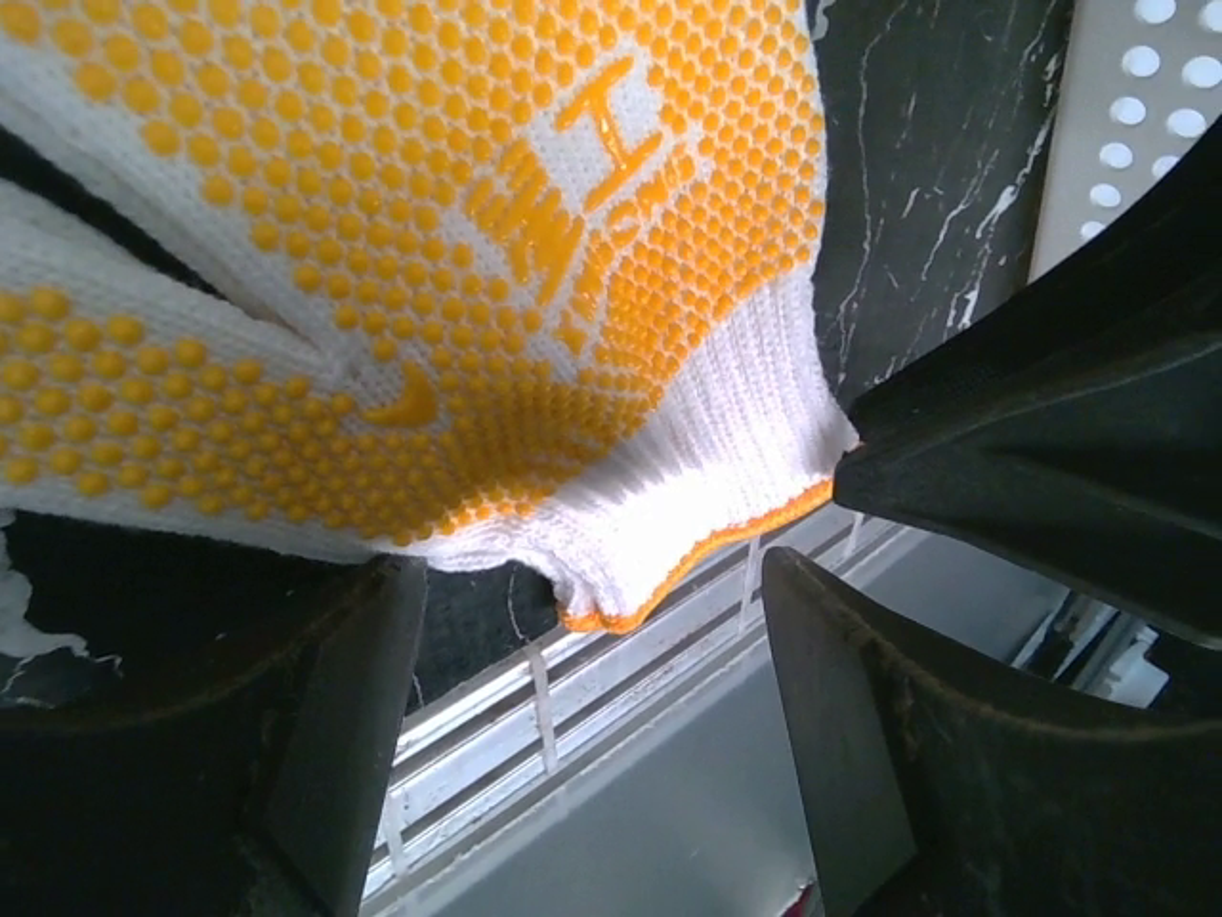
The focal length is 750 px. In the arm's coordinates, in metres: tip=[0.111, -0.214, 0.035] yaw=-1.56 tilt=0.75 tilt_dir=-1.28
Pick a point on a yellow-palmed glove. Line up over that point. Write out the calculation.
Yellow-palmed glove: at (503, 237)
Going straight down, the gripper lands at: (575, 544)
Error right in the image ≈ -0.008 m
Error up in the image ≈ 0.065 m
Image right, in the arm's axes = (cos(yaw), sin(yaw)) = (cos(-1.56), sin(-1.56)) = (0.011, -1.000)
Image up, in the arm's axes = (-sin(yaw), cos(yaw)) = (1.000, 0.011)
Move = error right × image right + error up × image up = -0.008 × (0.011, -1.000) + 0.065 × (1.000, 0.011) = (0.065, 0.009) m
New position = tip + move = (0.111, -0.214) + (0.065, 0.009) = (0.176, -0.205) m
Distance to move = √(0.065² + 0.009²) = 0.066 m
Lined up before moving (within 0.02 m)? 0.066 ≥ 0.02, so no
